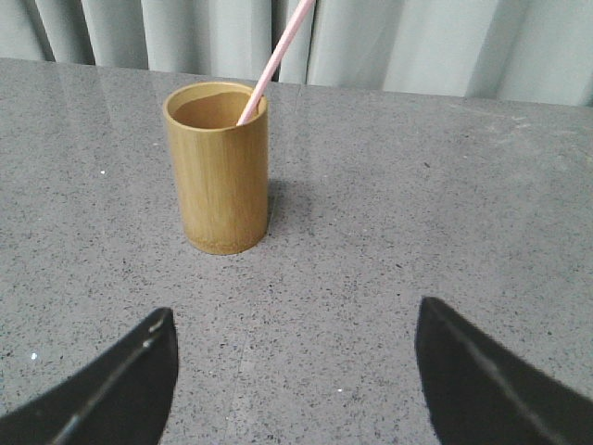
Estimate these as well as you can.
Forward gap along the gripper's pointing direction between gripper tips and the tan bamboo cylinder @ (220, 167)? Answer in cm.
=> 23.5 centimetres
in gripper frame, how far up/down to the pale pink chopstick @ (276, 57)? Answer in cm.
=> Up by 5.8 centimetres
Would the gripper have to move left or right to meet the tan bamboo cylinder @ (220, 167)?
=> Left
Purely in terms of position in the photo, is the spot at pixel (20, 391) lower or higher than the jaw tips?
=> Lower
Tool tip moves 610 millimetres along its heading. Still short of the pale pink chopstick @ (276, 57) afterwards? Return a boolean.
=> False
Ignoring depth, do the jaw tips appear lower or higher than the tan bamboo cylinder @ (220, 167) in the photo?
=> Lower
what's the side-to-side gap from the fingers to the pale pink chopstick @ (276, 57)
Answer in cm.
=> Left by 1.8 centimetres
